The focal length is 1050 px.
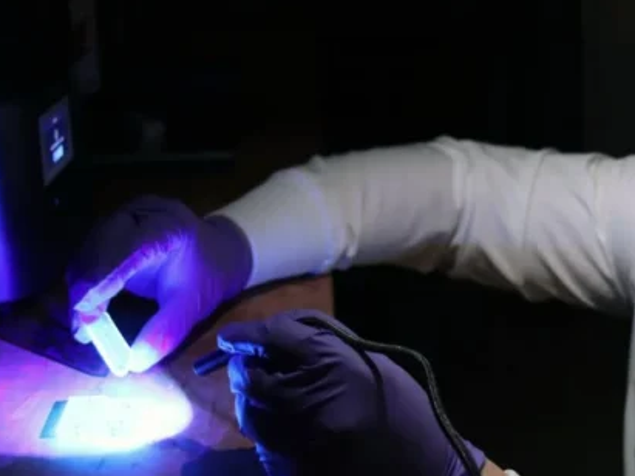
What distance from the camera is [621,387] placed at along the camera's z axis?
165cm

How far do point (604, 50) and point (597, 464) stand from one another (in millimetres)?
657

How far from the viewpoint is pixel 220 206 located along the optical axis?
1.28 meters

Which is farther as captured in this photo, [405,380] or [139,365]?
[139,365]

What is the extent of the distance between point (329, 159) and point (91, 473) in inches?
21.6

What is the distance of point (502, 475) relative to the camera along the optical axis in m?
0.75

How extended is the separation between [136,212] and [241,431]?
0.32 meters

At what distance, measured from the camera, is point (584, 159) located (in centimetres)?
117

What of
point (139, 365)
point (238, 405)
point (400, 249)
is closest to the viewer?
point (238, 405)

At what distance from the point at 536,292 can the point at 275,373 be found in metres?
0.53

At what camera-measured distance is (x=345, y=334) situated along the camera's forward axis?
2.50 feet

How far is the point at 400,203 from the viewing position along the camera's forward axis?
1.18 metres

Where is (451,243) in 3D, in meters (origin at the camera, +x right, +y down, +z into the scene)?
(0.15, 0.01, 1.19)

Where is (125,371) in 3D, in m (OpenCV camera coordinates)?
(-0.17, 0.12, 0.94)

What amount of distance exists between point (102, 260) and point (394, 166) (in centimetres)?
37

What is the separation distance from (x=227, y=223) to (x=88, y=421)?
12.4 inches

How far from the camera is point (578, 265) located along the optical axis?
1135 millimetres

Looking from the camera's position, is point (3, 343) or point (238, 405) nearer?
point (238, 405)

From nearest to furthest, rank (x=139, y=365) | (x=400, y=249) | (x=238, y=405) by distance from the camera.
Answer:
(x=238, y=405) → (x=139, y=365) → (x=400, y=249)

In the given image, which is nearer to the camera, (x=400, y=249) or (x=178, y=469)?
(x=178, y=469)

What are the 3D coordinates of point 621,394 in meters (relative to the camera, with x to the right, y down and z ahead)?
(0.49, 0.25, 1.65)

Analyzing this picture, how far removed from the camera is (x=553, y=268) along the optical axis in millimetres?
1143

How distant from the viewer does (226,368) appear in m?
0.93
